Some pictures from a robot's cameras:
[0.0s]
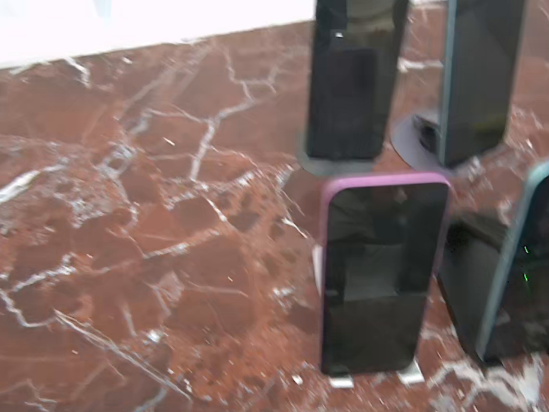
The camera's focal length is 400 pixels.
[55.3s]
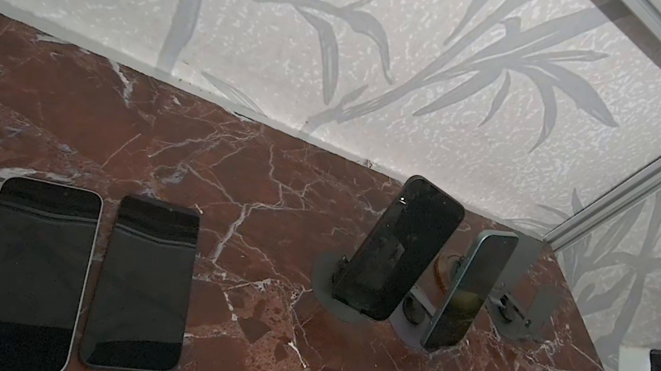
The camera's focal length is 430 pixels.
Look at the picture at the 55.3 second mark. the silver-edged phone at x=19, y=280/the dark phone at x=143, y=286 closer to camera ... silver-edged phone
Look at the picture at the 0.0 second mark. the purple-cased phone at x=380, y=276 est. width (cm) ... 7.2
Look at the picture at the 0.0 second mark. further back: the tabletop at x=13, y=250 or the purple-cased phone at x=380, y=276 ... tabletop
